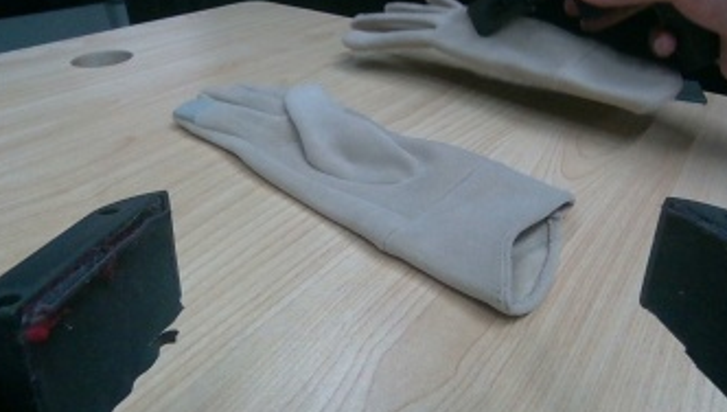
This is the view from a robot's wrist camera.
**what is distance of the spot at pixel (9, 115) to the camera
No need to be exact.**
32 centimetres

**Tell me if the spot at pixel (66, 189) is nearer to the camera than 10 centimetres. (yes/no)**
No

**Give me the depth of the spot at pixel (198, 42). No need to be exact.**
46 centimetres

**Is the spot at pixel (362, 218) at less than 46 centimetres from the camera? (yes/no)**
Yes

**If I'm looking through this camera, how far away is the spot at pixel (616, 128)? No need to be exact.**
31 centimetres

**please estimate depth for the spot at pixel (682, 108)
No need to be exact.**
33 centimetres

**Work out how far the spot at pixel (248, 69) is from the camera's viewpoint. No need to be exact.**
39 centimetres

